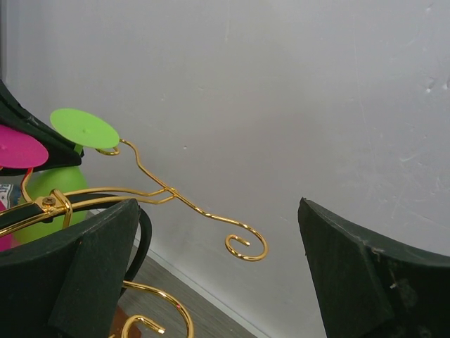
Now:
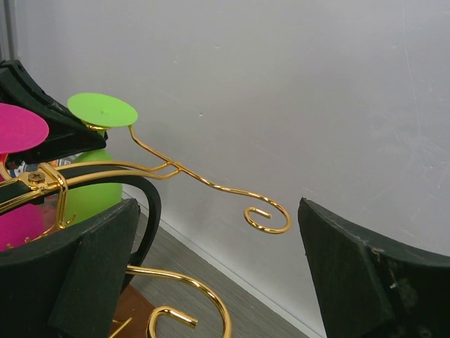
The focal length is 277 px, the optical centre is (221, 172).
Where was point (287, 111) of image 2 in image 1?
[264, 148]
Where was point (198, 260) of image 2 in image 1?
[180, 284]
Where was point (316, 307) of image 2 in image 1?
[291, 328]
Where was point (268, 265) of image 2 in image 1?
[247, 289]
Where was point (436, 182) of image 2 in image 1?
[390, 213]
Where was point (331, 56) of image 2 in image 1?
[301, 104]
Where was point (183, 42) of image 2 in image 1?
[171, 83]
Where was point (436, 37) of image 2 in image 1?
[383, 95]
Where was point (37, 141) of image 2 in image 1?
moved
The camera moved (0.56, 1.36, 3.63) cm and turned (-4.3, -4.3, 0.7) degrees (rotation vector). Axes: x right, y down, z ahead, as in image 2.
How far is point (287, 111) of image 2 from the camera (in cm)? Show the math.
Same point in image 1: (264, 148)
Lens distortion: small
Without the rotation = (264, 148) rotated by (4.3, 4.3, -0.7) degrees = (286, 126)
Parallax in y = 126 - 111 = 15 px
Pixels from centre = 126 - 172 = -46 px
Depth = (focal length * move down - pixels from centre * move ahead) / parallax = (277 * 1.36 - (-46) * 3.63) / 15 = (376.72 - (-166.98)) / 15 = 543.7 / 15 = 36.2 cm
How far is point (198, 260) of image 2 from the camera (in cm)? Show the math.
Same point in image 1: (180, 284)
Lens distortion: small
Without the rotation = (180, 284) rotated by (4.3, 4.3, -0.7) degrees = (203, 260)
Parallax in x = 203 - 198 = 5 px, too small to triangulate
Estimated depth ≈ 49.6 cm
